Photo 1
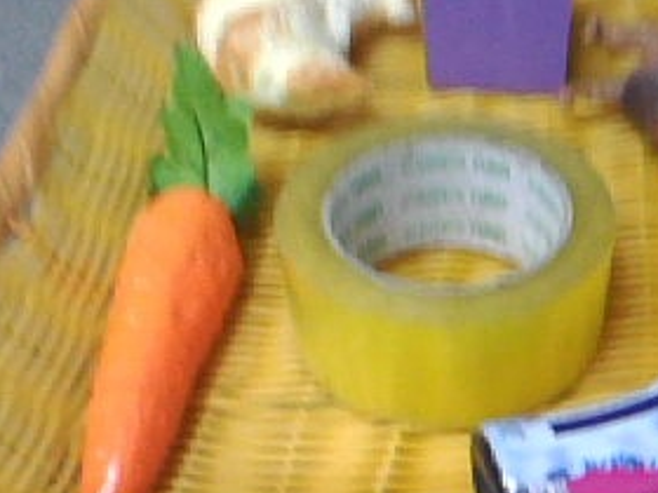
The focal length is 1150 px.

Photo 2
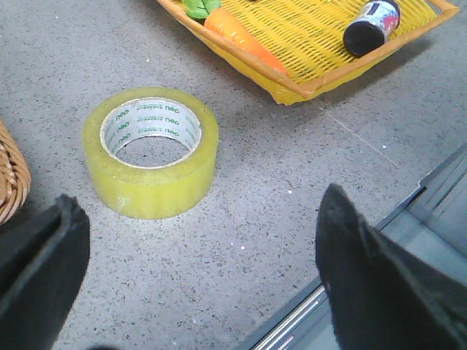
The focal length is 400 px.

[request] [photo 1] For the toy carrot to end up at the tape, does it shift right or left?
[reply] right
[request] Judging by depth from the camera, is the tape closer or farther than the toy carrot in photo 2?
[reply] closer
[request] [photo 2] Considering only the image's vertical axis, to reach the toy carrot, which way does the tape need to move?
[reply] up
